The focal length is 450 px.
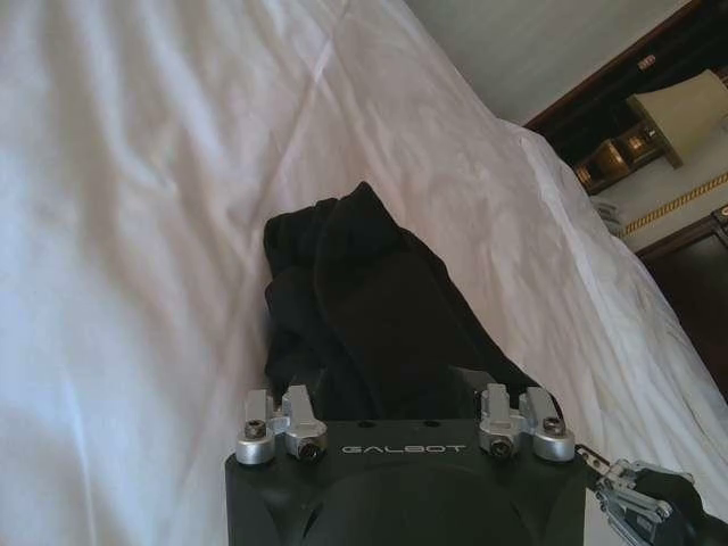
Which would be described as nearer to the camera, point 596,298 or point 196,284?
point 196,284

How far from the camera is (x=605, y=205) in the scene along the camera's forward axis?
223.0 centimetres

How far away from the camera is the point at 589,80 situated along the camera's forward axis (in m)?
3.236

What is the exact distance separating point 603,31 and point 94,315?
3.818 metres

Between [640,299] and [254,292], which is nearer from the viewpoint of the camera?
[254,292]

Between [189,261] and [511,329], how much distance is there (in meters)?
0.493

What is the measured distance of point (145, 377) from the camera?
0.729 ft

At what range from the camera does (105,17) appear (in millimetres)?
344

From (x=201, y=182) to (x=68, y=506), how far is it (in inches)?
8.39

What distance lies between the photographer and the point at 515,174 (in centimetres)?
116.8

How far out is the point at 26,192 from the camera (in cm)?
23.1

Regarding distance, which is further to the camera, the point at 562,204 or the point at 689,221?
the point at 689,221

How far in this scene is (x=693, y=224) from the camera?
2026 millimetres

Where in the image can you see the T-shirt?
(364, 307)

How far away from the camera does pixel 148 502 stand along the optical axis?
0.650 ft

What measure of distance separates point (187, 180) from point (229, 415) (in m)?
0.166

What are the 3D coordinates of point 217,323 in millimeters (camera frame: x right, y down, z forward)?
(-87, 26, 265)

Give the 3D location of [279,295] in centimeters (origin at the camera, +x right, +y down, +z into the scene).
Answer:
(-5.3, 1.0, 27.7)
